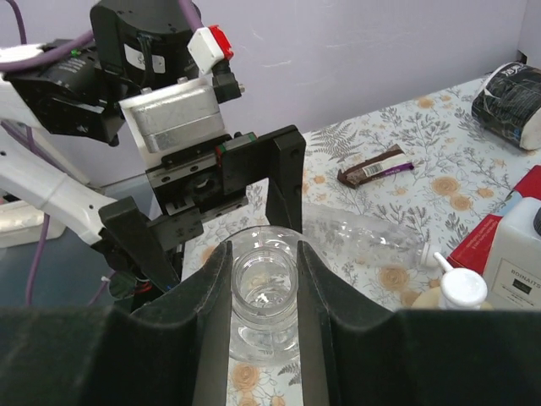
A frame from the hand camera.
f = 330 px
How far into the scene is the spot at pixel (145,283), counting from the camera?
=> approximately 0.584 metres
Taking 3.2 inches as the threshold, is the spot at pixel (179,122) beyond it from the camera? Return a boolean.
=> true
